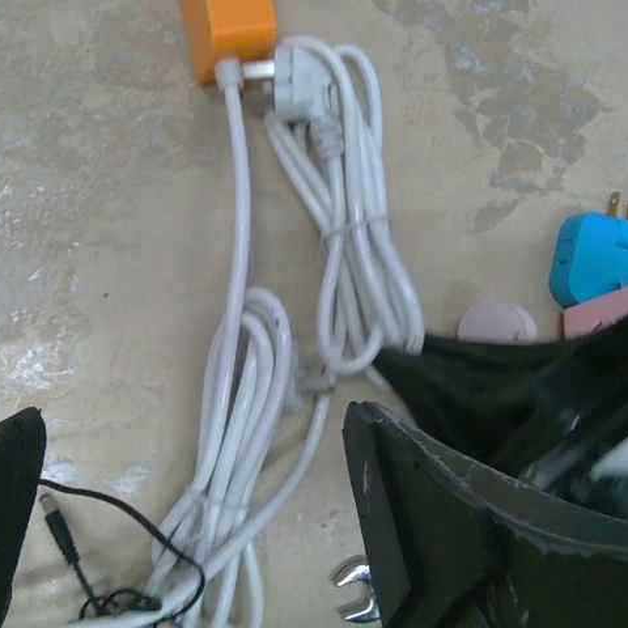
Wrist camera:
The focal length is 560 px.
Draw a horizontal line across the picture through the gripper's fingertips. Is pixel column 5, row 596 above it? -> no
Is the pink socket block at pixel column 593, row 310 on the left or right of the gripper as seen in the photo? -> right
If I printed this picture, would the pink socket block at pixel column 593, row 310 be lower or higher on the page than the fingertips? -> higher
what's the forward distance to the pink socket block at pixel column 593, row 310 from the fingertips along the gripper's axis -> roughly 125 millimeters
